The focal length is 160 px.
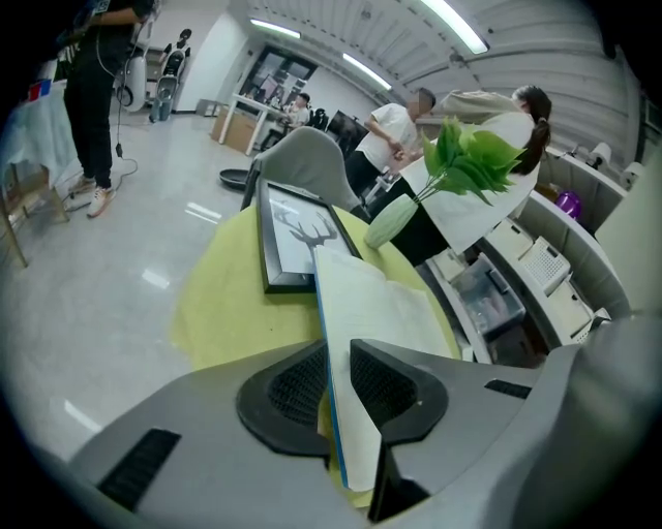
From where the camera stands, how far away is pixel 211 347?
8.1 cm

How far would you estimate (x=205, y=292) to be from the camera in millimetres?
99

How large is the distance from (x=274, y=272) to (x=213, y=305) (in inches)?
2.27

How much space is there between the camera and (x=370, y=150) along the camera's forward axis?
1148 mm

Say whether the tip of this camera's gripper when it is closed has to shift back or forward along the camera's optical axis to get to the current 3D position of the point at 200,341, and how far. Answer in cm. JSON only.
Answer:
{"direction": "back", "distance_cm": 3.1}

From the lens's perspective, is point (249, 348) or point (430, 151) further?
point (430, 151)

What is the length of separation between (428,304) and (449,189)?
9.34 inches

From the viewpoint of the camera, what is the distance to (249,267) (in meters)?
0.136

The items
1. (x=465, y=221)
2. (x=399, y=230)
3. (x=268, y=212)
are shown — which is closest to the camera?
(x=268, y=212)

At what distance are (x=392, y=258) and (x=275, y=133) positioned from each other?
2884 mm

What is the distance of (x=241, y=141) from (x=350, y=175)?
69.85 inches

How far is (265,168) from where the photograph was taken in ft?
1.554

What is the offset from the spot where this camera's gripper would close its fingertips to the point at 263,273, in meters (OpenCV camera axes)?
(-0.073, -0.043, 0.026)

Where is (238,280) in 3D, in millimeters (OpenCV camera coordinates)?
(-82, 16, 122)

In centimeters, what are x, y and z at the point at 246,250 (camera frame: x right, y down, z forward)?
(-8.8, -1.2, 14.5)

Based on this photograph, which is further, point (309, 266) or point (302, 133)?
point (302, 133)

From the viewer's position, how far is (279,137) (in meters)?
2.111

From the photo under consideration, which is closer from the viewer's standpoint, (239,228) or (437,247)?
(239,228)

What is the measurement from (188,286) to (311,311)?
109mm

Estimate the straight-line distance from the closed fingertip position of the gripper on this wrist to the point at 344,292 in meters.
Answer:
0.055

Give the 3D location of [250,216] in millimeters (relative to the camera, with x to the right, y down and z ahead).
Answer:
(-103, -57, 176)

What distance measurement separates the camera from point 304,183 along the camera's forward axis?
0.699m

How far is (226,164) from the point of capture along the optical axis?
137.3 cm

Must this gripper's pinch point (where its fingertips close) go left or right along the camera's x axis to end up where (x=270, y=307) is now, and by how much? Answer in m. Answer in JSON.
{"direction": "left", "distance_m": 0.062}

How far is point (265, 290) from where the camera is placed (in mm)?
128

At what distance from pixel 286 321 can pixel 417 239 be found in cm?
66.4

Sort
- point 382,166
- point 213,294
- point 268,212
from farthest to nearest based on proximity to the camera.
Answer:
point 382,166 > point 268,212 > point 213,294
